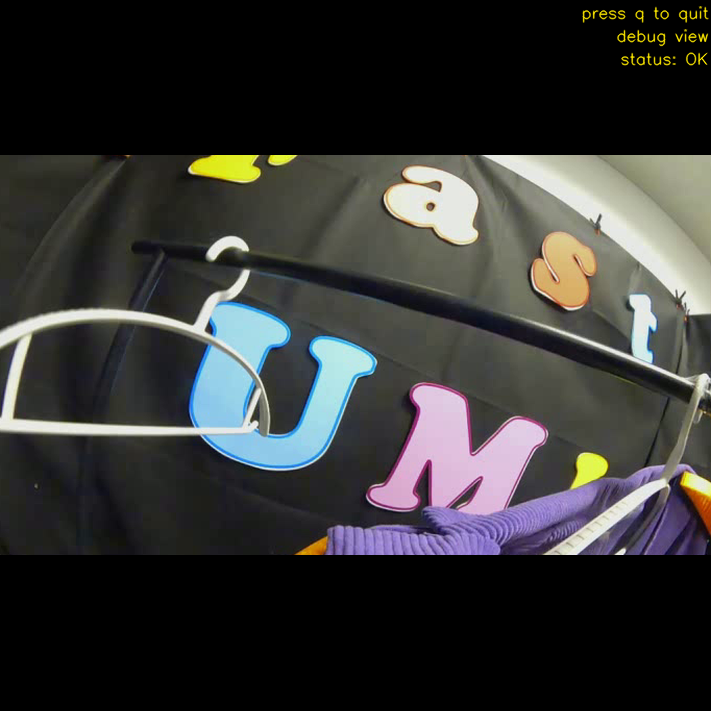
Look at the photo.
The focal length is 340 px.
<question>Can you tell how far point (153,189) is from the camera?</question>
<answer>Depth: 0.607 meters.</answer>
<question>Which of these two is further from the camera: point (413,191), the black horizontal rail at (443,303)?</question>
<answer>It would be point (413,191).</answer>
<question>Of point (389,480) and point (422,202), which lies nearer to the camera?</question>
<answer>Point (389,480), I think.</answer>
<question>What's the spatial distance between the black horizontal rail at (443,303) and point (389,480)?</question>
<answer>Around 0.496 meters.</answer>
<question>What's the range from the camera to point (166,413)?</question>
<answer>Close to 0.562 meters.</answer>
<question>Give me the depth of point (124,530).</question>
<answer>The camera is 0.491 meters from point (124,530).</answer>
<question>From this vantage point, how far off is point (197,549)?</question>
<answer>The camera is 0.509 meters from point (197,549).</answer>
